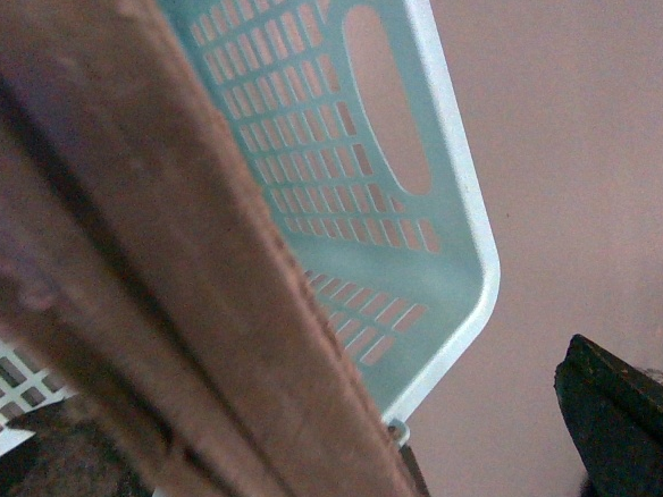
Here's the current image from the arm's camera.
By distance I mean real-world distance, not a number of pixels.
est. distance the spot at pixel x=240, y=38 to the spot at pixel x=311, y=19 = 0.065 metres
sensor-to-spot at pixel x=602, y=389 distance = 0.082 metres
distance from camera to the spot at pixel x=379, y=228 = 0.309 metres
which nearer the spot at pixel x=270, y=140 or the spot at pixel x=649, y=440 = The spot at pixel x=649, y=440
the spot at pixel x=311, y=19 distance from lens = 0.254 metres
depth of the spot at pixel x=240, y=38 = 0.297 metres
